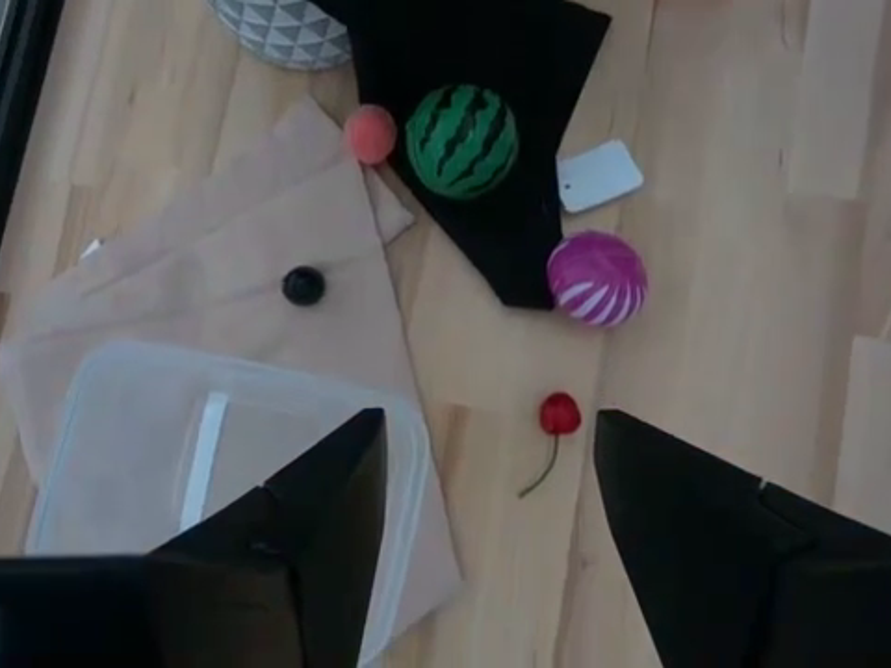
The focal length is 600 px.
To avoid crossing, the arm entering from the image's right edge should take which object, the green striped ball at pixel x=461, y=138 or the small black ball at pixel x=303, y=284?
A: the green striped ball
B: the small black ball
A
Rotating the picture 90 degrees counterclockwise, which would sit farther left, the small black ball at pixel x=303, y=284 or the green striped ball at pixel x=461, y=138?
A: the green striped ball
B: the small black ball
A
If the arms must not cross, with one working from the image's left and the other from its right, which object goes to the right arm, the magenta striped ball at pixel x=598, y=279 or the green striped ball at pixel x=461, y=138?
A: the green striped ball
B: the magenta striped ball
B
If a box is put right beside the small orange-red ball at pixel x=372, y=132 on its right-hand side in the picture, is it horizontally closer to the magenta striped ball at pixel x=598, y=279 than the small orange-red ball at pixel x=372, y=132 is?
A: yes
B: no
A
